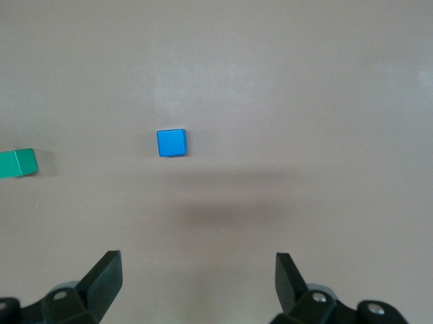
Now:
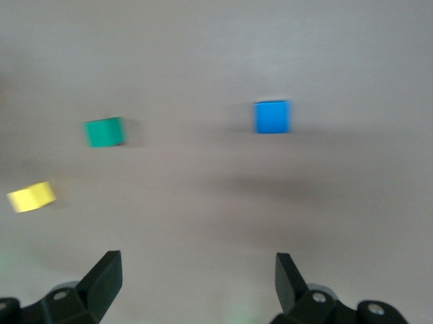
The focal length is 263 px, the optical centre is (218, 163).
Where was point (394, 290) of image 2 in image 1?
hidden
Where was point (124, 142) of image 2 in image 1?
[35, 172]
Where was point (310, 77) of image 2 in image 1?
[201, 110]
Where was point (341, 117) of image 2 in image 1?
[227, 141]
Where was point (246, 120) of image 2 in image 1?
[152, 147]
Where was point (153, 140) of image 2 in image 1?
[66, 169]
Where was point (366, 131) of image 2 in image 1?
[247, 151]
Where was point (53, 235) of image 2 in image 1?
out of view
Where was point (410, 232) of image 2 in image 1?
[291, 230]
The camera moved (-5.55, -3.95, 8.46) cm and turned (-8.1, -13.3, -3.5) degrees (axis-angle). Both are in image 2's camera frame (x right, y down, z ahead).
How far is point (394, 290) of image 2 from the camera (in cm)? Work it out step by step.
In image 1: hidden, so can't triangulate
Estimated depth: about 49.8 cm
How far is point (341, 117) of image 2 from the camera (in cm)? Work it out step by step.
In image 1: (227, 141)
Lens distortion: small
Corrected for the turn = (227, 141) rotated by (8.1, 13.3, 3.5) degrees = (293, 104)
Disparity in x = 293 - 341 = -48 px
Pixels from centre = 293 - 218 = 75 px
Depth = (focal length * move right - pixels from centre * move ahead) / disparity = (263 * (-5.55) - 75 * 8.46) / (-48) = (-1459.65 - 634.5) / (-48) = -2094.15 / (-48) = 43.6 cm
